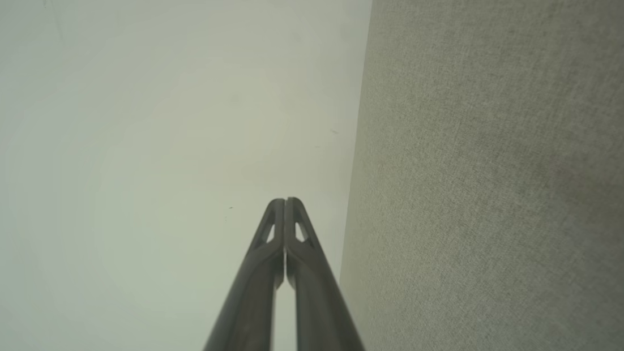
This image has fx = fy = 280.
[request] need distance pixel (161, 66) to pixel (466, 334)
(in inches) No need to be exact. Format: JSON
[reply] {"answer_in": 22}
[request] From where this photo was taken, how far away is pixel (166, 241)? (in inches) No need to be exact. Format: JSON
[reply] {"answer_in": 23}
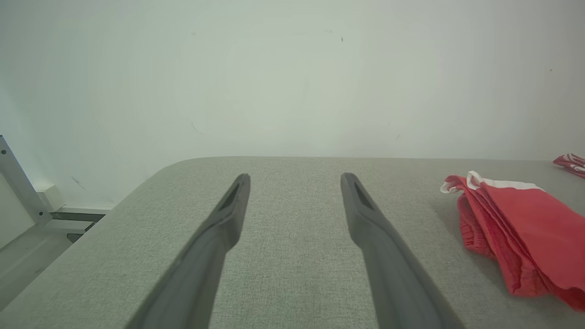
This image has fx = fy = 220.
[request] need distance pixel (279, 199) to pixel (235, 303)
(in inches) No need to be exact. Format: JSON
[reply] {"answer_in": 6}
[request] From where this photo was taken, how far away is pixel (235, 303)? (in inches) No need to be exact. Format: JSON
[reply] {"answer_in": 8}
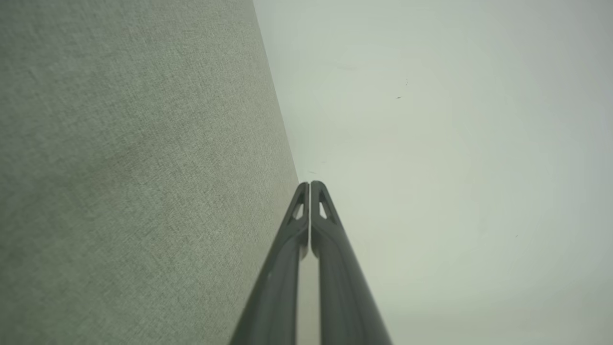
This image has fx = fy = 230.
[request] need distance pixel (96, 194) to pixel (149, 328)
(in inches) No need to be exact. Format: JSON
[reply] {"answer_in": 4}
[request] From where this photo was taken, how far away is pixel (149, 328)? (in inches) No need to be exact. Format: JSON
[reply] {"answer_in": 6}
